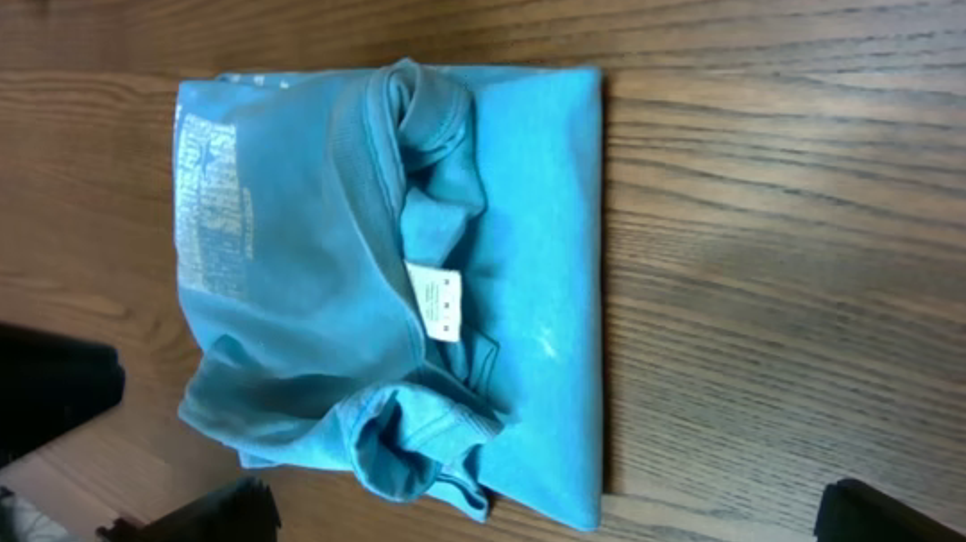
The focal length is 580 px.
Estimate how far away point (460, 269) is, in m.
0.24
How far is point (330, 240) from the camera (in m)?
0.26
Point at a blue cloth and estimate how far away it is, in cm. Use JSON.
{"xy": [355, 172], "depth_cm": 20.7}
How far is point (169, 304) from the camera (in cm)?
39.5
